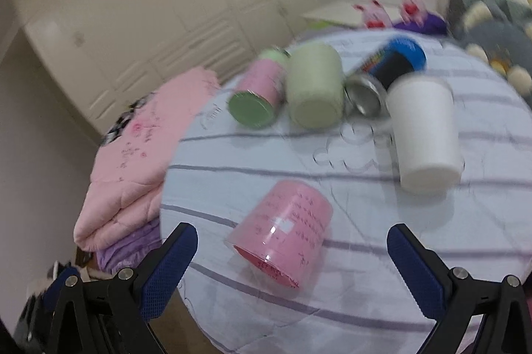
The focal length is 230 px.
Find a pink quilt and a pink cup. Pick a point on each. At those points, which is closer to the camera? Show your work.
Pink quilt: pixel (124, 197), depth ≈ 68.5 cm
Pink cup: pixel (281, 235), depth ≈ 14.0 cm
Compare the depths: 14.0 < 68.5
Answer: pink cup
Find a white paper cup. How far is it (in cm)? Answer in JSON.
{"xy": [420, 105], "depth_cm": 16.1}
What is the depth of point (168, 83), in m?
1.240
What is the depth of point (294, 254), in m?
0.137
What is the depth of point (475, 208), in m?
0.143
